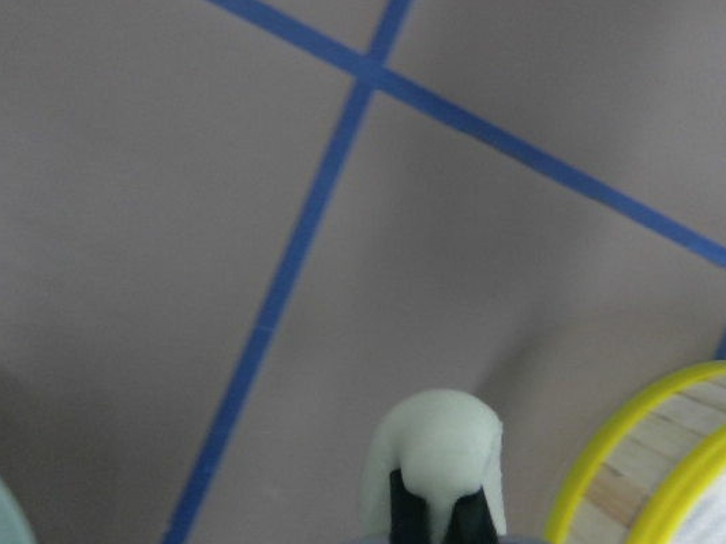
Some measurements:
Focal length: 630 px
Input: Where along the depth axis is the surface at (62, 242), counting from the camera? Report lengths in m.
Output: 0.25 m
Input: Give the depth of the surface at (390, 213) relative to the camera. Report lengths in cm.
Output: 28 cm
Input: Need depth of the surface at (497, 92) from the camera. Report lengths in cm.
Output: 29 cm
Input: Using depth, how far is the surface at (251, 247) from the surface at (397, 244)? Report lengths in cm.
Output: 6 cm
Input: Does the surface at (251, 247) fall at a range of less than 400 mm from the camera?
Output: yes
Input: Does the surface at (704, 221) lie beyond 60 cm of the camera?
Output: no
